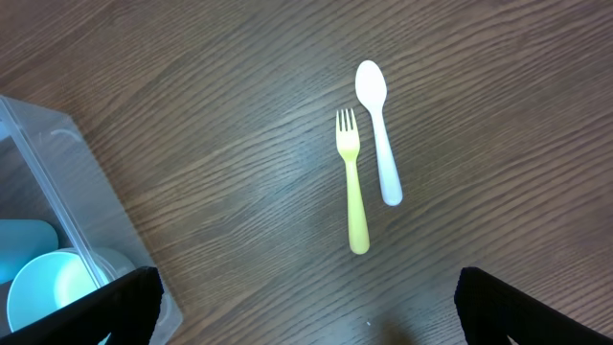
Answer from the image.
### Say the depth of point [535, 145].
334 mm from the camera.

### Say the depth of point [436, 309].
346 mm from the camera.

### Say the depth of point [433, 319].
346 mm from the camera.

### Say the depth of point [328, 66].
354 mm from the camera.

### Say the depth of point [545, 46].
332 mm from the camera.

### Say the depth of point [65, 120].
369 mm from the camera.

